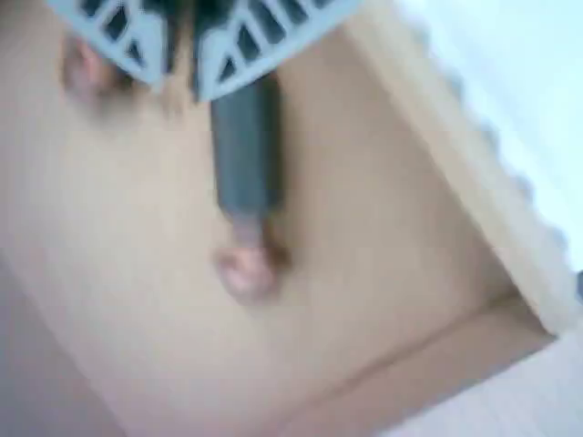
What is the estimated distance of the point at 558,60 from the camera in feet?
0.320

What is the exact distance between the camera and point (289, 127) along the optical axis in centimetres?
12.8

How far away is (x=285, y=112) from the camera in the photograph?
12.6 centimetres

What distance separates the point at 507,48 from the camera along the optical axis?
99 mm

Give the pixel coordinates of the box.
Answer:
(474, 210)

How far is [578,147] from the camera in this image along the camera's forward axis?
0.109 metres

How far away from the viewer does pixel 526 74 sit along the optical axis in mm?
101
